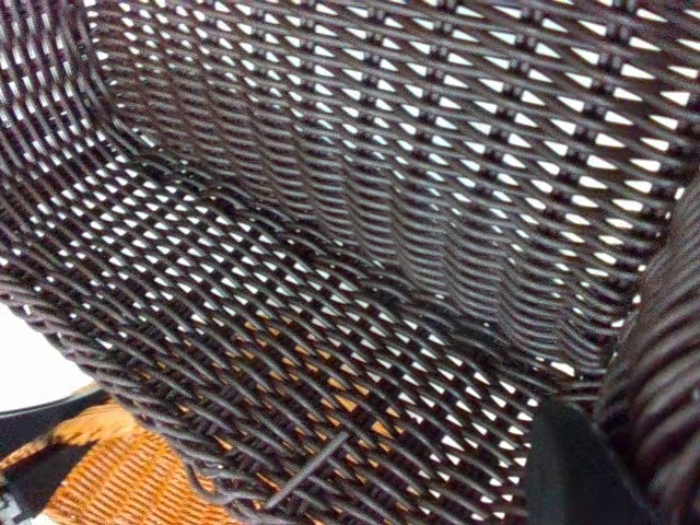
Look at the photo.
Distance of the spot at pixel 337,409 from the lens in millimeters? Leave out the unit.
231

How far does the camera sit from the spot at pixel 386,406 in millimeters? Leave out the unit.
232

What is the true 3D distance from the spot at pixel 386,406 to the spot at pixel 337,409 in millimeters? Leave out the unit.
17

